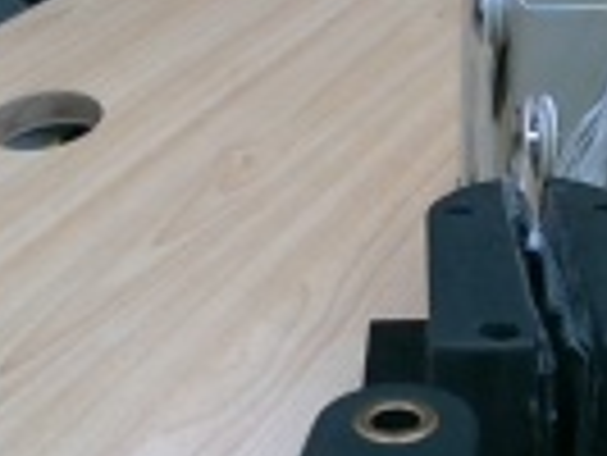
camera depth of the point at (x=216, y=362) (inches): 13
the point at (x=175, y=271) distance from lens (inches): 14
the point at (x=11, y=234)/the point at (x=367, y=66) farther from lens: point at (x=367, y=66)
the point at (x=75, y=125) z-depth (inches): 18
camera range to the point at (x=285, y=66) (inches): 19
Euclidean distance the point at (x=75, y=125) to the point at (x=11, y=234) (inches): 3
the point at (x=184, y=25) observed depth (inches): 21
